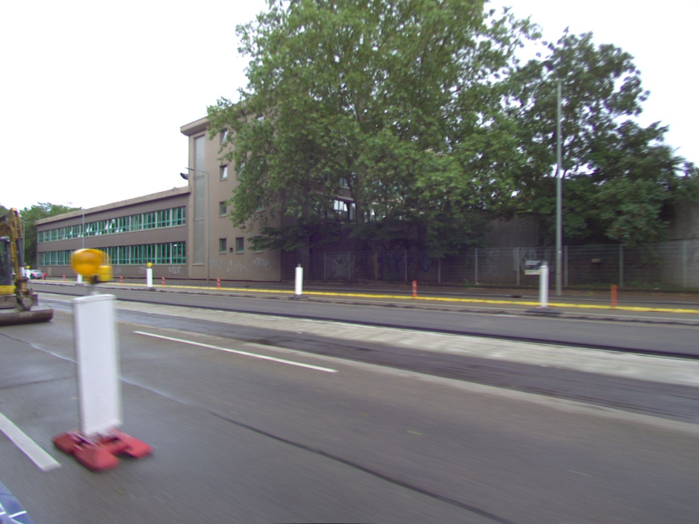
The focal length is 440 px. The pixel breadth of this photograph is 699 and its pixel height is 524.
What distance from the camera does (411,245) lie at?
104 feet

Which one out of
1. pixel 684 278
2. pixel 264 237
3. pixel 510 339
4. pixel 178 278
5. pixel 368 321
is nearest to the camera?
pixel 510 339

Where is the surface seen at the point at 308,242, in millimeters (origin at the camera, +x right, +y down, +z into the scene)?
(-3642, -1718, 38369)

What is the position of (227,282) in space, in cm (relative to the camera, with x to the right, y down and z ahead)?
(-1222, 204, 4297)

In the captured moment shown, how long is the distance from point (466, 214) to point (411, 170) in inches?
181

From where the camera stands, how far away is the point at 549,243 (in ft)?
95.2

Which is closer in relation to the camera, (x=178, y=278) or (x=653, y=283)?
(x=653, y=283)

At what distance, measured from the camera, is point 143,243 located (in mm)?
54302

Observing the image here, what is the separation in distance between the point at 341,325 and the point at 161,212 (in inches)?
1869

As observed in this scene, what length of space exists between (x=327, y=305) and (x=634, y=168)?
64.4 ft

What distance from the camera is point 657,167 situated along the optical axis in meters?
22.3

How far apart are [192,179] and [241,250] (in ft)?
34.7

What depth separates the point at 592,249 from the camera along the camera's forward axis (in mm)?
24849

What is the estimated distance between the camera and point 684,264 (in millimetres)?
22359

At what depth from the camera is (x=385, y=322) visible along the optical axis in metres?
10.6

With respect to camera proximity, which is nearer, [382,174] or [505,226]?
[382,174]

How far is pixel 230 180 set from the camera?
4284 centimetres

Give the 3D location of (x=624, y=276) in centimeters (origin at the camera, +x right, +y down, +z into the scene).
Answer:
(1544, 77, 2539)

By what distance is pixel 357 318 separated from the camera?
11333 millimetres

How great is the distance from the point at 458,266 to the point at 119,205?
4899cm

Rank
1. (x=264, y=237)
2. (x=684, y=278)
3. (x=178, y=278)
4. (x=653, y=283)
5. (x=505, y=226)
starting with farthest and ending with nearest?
(x=178, y=278) > (x=264, y=237) > (x=505, y=226) > (x=653, y=283) > (x=684, y=278)

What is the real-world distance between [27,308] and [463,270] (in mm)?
23718

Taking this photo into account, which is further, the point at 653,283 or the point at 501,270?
the point at 501,270
